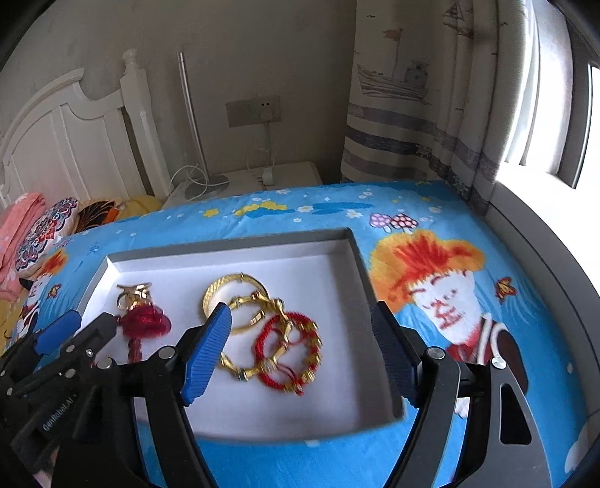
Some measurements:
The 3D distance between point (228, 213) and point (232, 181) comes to 47 cm.
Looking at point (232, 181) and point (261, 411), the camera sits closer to point (261, 411).
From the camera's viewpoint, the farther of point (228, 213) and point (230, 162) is point (230, 162).
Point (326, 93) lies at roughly 65 cm from the camera.
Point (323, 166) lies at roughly 81 cm from the camera.
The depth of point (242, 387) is 14 cm.
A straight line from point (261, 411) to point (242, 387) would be 2 cm long.
